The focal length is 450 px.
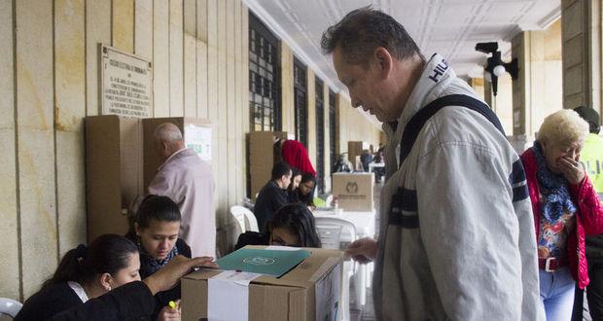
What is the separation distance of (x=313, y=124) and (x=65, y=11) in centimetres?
795

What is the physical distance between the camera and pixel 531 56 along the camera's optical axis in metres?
8.00

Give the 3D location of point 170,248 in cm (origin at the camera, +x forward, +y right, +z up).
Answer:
(224, -65, -44)

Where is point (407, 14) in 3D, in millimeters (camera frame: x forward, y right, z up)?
(6727, 1597, 2195)

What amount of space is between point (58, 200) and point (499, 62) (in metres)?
7.81

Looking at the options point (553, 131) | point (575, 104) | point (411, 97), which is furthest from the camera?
point (575, 104)

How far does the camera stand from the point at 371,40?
38.0 inches

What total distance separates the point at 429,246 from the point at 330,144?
42.1ft

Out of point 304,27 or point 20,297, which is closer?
point 20,297

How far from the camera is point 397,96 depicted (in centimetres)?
100

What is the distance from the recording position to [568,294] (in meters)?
2.02

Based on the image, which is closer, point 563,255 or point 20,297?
point 563,255

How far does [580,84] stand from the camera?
5.04 metres

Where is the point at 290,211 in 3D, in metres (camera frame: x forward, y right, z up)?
(2.29, -0.06, -0.26)

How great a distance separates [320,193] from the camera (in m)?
11.6

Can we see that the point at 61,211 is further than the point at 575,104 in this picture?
No

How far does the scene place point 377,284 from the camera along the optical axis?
38.6 inches

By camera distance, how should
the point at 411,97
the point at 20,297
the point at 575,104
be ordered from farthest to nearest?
the point at 575,104 → the point at 20,297 → the point at 411,97

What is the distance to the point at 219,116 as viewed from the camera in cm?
508

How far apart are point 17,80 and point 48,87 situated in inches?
8.7

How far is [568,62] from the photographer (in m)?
5.30

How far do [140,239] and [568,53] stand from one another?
17.3 ft

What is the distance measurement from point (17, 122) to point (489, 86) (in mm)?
10745
